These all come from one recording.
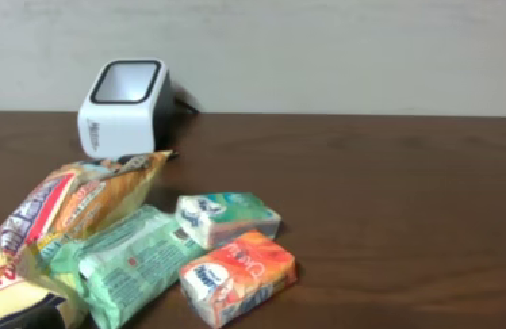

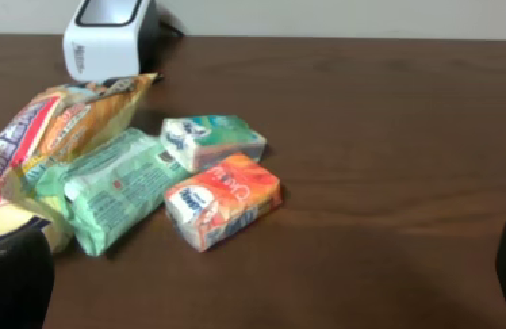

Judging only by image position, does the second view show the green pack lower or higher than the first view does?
Higher
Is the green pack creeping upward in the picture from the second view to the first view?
No
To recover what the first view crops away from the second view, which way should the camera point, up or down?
Down
